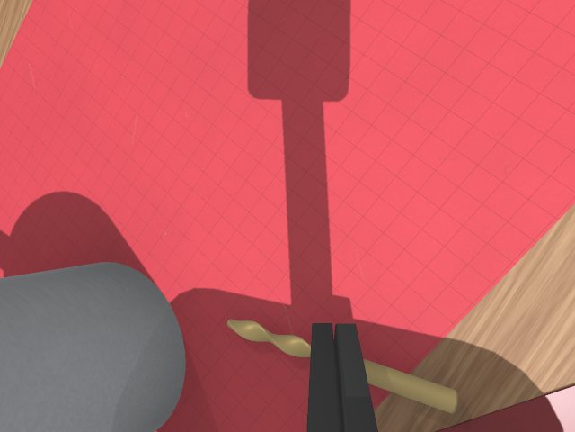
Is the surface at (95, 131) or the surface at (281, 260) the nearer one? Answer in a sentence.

Between the surface at (95, 131) and the surface at (281, 260), the lens is nearest to the surface at (281, 260).

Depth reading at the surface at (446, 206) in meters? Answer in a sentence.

The surface at (446, 206) lies at roughly 0.111 m from the camera.

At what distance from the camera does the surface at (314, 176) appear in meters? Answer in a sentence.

Relative to the camera, the surface at (314, 176) sits at a depth of 0.125 m.

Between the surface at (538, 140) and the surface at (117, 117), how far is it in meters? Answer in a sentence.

In the real scene, the surface at (117, 117) and the surface at (538, 140) are separated by 0.157 m, point to point.

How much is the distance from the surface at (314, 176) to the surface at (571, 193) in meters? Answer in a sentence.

A straight line from the surface at (314, 176) to the surface at (571, 193) would be 0.076 m long.

